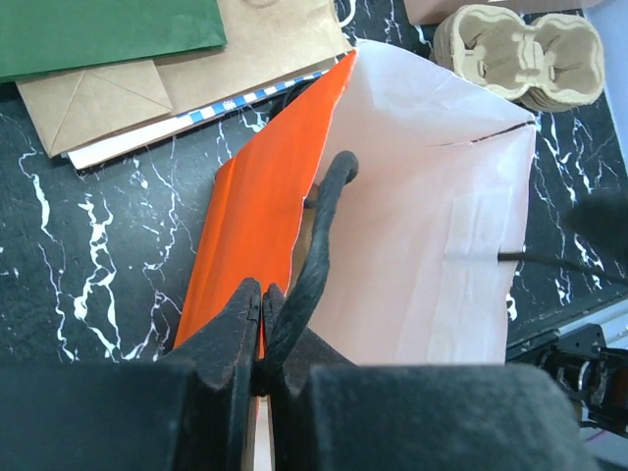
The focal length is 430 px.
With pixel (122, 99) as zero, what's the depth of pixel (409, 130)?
-11.2 cm

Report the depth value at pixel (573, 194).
62.3 cm

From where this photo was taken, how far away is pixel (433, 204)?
26.1 cm

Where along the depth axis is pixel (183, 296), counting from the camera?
40.7 cm

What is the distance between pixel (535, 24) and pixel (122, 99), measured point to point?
46.8 cm

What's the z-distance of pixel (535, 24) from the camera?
51.8 cm

